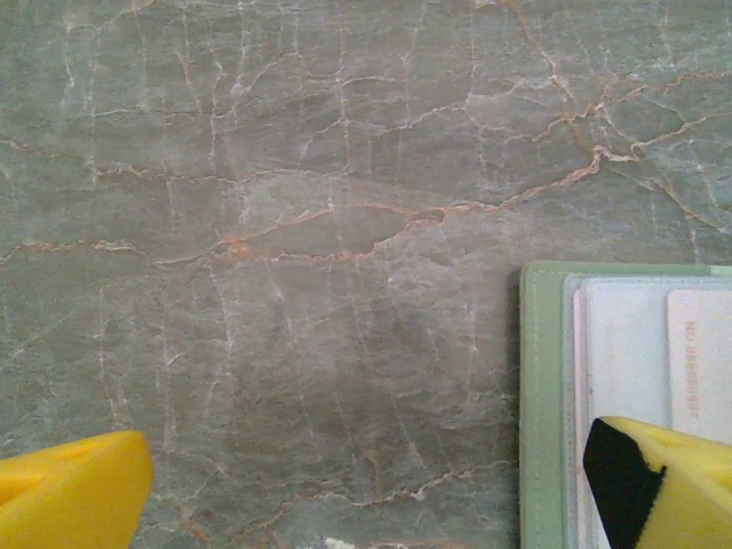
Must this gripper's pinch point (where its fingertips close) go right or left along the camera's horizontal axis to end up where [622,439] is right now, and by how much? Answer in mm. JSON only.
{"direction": "right", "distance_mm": 46}

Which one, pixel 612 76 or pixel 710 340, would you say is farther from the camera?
pixel 612 76

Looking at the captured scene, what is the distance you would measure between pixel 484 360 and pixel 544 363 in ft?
0.06

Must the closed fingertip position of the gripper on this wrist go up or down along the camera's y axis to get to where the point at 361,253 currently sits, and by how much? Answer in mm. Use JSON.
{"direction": "up", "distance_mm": 42}

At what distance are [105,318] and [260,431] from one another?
0.212 feet

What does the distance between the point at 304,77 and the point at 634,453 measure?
5.65 inches

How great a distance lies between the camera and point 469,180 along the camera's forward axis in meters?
0.15

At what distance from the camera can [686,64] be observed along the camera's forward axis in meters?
0.15

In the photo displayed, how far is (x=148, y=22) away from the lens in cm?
16.3

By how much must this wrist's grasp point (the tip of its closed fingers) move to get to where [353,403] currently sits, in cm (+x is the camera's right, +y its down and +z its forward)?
(-0.3, 0.5, 4.8)

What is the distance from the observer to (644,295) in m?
0.13

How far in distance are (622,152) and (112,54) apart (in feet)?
0.59

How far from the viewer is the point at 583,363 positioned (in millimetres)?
138

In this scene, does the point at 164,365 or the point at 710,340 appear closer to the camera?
the point at 710,340

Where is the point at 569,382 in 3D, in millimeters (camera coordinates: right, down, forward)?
(64, 33, 138)

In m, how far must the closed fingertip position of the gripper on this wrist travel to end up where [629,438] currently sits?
0.05

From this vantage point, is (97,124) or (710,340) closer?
(710,340)

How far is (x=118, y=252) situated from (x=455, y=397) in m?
0.12

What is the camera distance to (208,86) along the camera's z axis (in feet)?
0.52

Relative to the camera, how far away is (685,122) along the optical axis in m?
0.14

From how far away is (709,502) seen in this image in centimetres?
6.1

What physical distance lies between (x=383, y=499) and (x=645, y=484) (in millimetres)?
82

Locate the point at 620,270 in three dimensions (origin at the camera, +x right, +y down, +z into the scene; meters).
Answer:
(0.082, -0.002, 0.141)

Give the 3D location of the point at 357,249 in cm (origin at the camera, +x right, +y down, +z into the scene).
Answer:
(-0.1, -0.8, 14.7)

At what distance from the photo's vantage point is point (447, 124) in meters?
0.15
